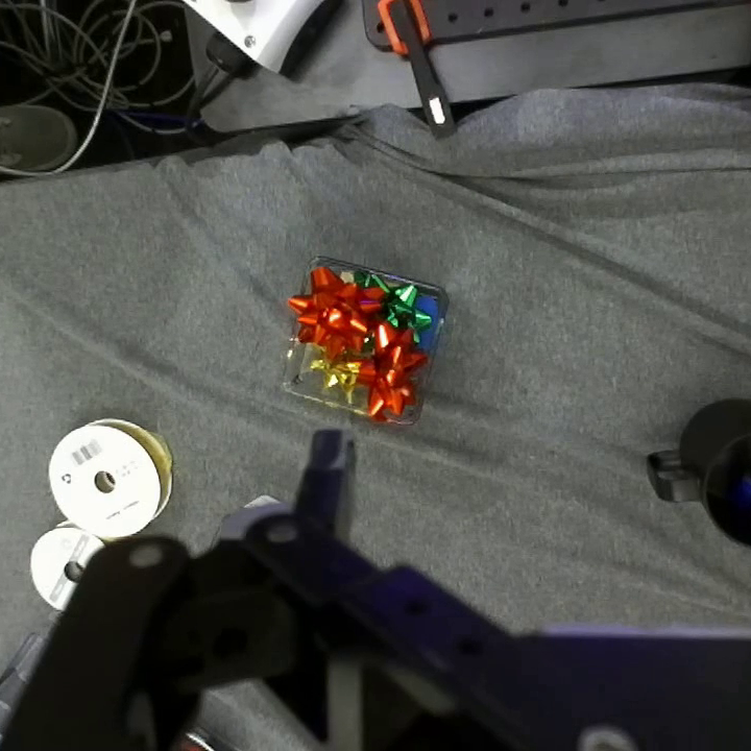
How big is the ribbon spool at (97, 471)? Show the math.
Physical span ~ 11.1 cm
Endpoints: (55, 450), (165, 505)
Span in pixels = sqrt((165 - 55)**2 + (505 - 450)**2) = 123 px
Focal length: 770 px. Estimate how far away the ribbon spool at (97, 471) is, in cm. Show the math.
Distance from the camera = focal length * physical span / span in pixels = 770 * 11.1 / 123 = 69.5 cm
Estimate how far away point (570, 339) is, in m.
0.60
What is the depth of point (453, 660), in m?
0.08
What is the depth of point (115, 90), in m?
1.43
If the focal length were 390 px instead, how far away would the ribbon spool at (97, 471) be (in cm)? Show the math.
Distance from the camera = focal length * physical span / span in pixels = 390 * 11.1 / 123 = 35.2 cm
